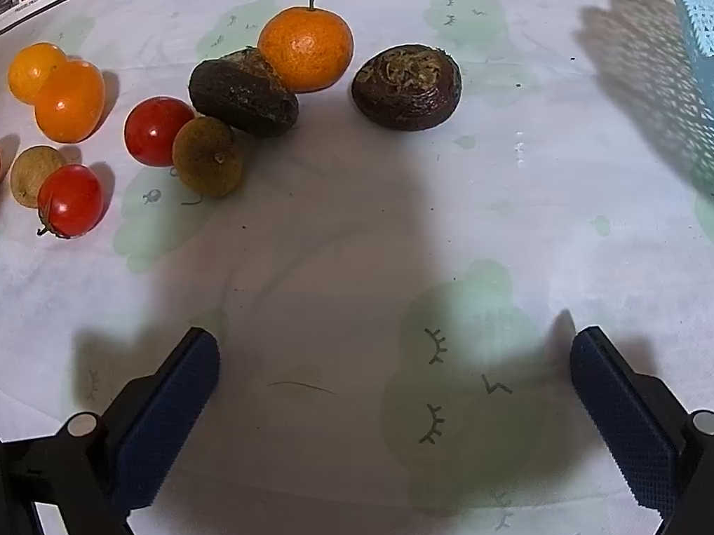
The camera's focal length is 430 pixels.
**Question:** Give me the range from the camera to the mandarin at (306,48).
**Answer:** about 15.4 centimetres

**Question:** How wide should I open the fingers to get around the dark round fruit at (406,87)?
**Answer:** about 4.1 centimetres

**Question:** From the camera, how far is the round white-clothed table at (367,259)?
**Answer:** about 12.9 centimetres

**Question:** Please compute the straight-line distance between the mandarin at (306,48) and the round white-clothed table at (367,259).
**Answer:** about 8.4 centimetres

